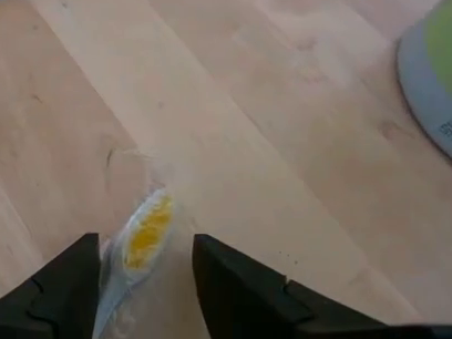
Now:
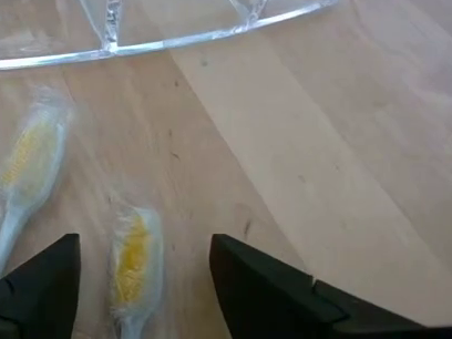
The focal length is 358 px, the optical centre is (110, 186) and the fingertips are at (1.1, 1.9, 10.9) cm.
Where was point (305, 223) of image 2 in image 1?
[164, 144]
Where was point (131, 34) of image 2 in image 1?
out of view
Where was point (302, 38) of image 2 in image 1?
out of view
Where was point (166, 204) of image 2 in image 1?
[28, 146]
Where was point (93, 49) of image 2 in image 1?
out of view
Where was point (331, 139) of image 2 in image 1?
[189, 64]
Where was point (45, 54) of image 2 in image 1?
out of view
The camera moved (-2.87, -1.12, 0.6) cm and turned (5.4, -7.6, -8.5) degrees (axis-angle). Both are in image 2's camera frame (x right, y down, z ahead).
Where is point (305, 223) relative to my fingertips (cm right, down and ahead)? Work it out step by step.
Match in image 1: (164, 144)
Lens distortion: small
Corrected for the turn = (164, 144) rotated by (-5.4, 7.6, 8.5) degrees = (217, 189)
Shift in x = 217 - 305 = -88 px
Pixels from centre = 217 - 110 = 107 px
Depth = (focal length · move right - pixels from centre · move ahead) / shift = (358 · (-2.87) - 107 · 0.6) / (-88) = (-1027.46 - 64.2) / (-88) = -1091.66 / (-88) = 12.4 cm
Right of the camera = (x - centre x) · depth / focal length = (305 - 110) · 12.4 / 358 = 6.8 cm
Down from the camera = (y - centre y) · depth / focal length = (223 - 186) · 12.4 / 358 = 1.3 cm
From the fingertips = (right, down, depth) - fingertips = (6.8, 1.3, 12.4) - (1.1, 1.9, 10.9) = (5.7, -0.6, 1.5) cm
Would the fingertips close on that exact spot? no
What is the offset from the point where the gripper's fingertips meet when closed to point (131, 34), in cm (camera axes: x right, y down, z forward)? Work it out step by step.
Match in image 1: out of view, so can't triangulate
Depth ≈ 15.5 cm
Right of the camera = (x - centre x) · depth / focal length = (131 - 110) · 15.5 / 358 = 0.9 cm
Down from the camera = (y - centre y) · depth / focal length = (34 - 186) · 15.5 / 358 = -6.6 cm
From the fingertips = (right, down, depth) - fingertips = (0.9, -6.6, 15.5) - (1.1, 1.9, 10.9) = (-0.2, -8.5, 4.6) cm
Would the fingertips close on that exact spot? no
